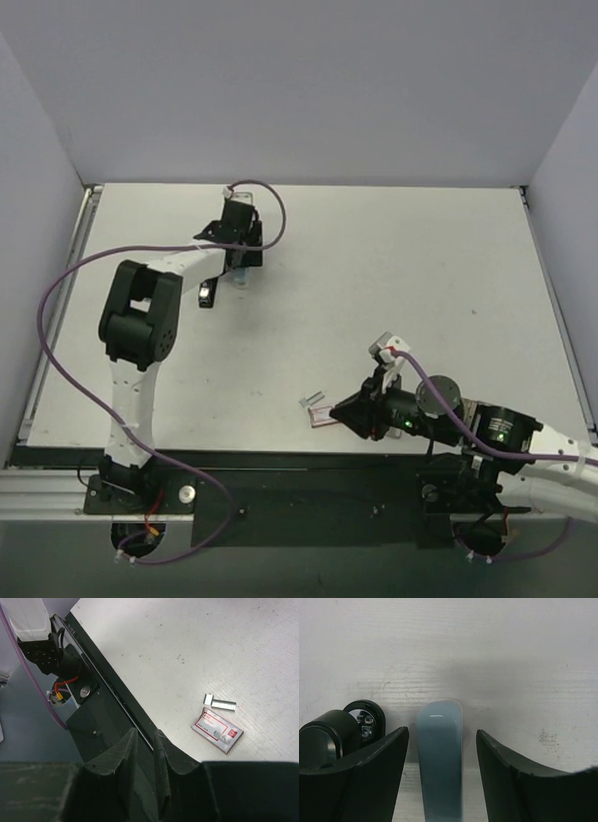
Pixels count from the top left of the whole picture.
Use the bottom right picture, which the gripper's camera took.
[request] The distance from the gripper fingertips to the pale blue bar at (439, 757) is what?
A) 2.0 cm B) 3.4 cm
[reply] B
